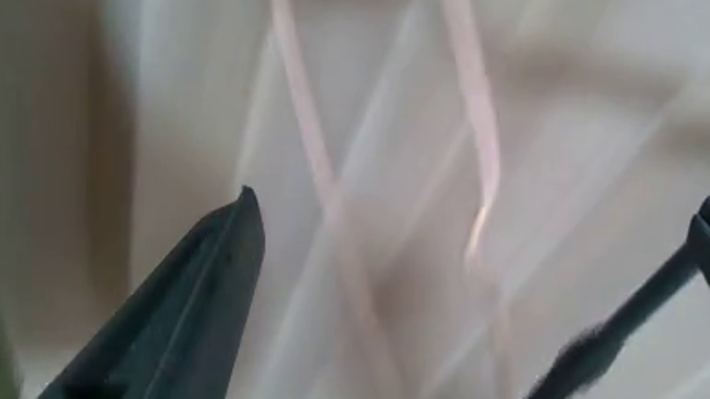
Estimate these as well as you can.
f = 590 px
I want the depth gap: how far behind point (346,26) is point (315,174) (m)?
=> 0.114 m.
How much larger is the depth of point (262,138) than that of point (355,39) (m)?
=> 0.087 m.
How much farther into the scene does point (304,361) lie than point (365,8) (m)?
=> 0.349 m.
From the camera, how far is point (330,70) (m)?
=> 0.531 m.
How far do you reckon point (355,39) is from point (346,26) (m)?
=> 0.013 m.
